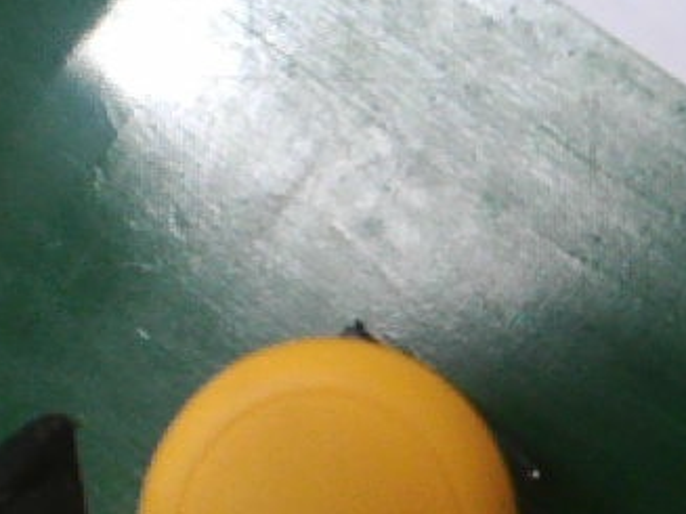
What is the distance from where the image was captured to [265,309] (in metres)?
0.184

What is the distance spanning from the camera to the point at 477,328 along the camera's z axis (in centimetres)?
17.8

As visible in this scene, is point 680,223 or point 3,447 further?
point 680,223

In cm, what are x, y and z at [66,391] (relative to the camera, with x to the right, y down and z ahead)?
(-4.9, 2.4, 18.8)

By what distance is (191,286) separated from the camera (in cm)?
18.6

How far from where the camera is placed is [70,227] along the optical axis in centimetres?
19.1

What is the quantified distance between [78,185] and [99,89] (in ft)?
0.060

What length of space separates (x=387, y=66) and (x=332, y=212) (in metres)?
0.028

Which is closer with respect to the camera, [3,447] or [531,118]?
[3,447]

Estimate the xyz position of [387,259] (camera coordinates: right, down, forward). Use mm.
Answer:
(8, 0, 181)

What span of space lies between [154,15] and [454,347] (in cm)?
8.2

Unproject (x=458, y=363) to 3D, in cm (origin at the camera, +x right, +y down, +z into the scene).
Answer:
(2.0, 1.8, 17.8)

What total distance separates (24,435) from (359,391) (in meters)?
0.035

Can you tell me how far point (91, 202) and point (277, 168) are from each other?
3.5cm

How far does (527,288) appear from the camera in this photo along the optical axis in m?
0.177

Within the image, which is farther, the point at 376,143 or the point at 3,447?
the point at 376,143

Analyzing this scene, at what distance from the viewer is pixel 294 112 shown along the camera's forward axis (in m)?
0.186

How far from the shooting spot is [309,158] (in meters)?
0.185

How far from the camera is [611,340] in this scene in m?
0.174

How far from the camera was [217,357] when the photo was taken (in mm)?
184

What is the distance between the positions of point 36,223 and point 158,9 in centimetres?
4.5
